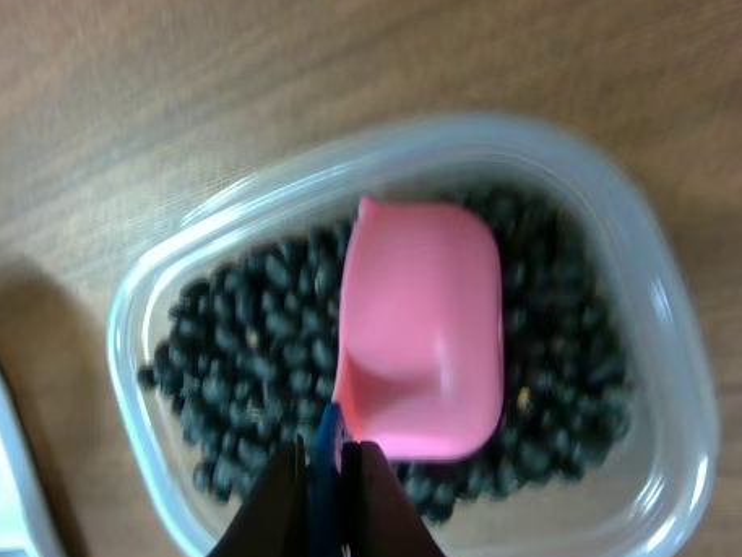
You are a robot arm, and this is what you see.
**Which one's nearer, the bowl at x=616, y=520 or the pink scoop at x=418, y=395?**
the pink scoop

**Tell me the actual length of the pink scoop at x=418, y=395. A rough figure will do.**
approx. 7 cm

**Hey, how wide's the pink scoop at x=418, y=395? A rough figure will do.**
approx. 4 cm

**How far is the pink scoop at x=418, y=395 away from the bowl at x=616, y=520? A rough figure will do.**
approx. 11 cm

